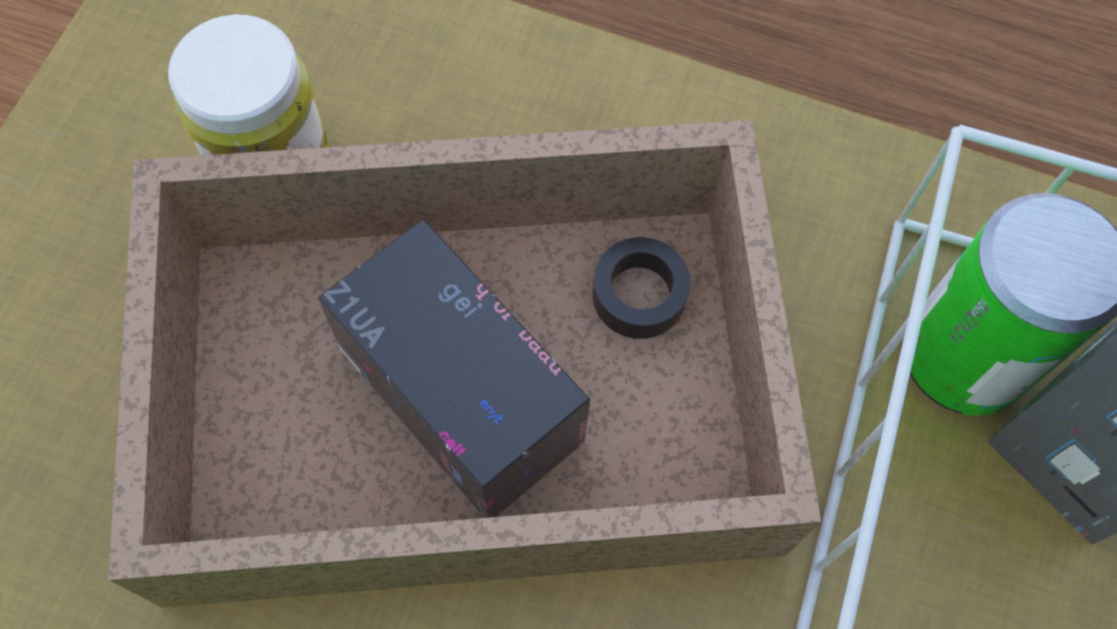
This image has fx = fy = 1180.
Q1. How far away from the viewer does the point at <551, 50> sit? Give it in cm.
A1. 68.1 cm

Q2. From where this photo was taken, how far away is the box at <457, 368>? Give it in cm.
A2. 52.9 cm

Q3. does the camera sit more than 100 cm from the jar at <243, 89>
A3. No

